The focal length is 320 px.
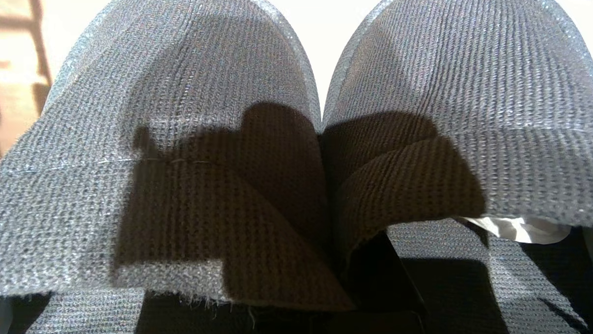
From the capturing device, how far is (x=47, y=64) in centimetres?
43.9

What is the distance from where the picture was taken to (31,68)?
17.37 inches

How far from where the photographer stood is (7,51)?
434 millimetres

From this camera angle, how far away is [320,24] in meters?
0.42

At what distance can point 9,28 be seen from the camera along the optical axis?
42.7cm

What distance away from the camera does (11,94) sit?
451 mm

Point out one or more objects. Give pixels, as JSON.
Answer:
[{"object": "slippers", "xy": [320, 155]}]

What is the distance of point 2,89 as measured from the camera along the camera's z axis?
17.67 inches

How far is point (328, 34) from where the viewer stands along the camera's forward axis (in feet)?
1.39

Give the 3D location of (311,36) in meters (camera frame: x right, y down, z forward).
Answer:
(0.020, -0.174, 0.425)
